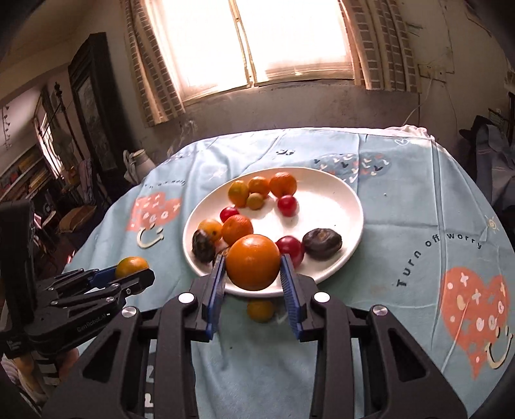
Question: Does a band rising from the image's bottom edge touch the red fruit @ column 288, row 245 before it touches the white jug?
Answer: Yes.

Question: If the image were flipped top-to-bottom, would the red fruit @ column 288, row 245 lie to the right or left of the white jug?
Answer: Right.

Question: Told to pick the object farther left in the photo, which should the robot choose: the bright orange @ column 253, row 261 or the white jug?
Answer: The white jug.

